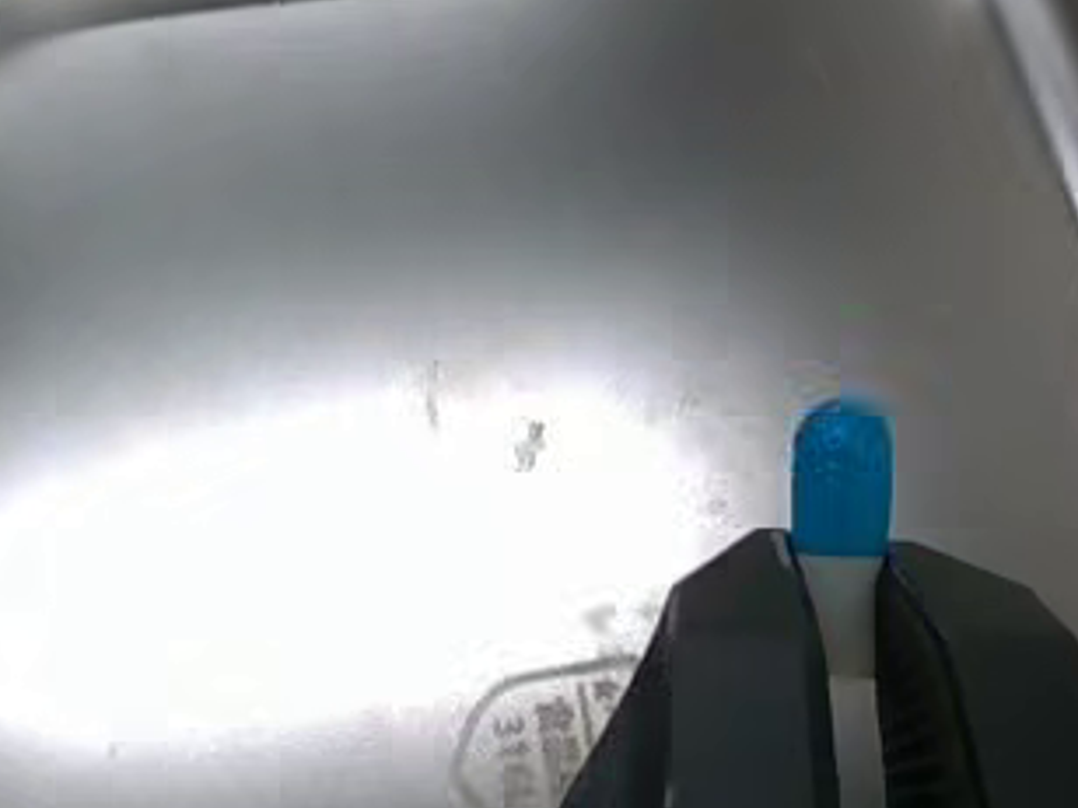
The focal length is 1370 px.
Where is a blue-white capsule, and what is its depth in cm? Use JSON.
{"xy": [834, 477], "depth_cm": 9.3}
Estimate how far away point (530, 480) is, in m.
0.170
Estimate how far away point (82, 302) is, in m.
0.174
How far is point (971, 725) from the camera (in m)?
0.072
